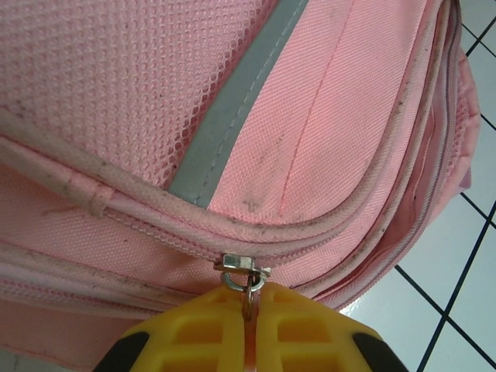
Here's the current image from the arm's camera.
Looking at the image, is the grey reflective strip situated on the gripper's left or right? Answer: left
According to the camera on the gripper, do we move up or down to point at the grey reflective strip? Answer: up
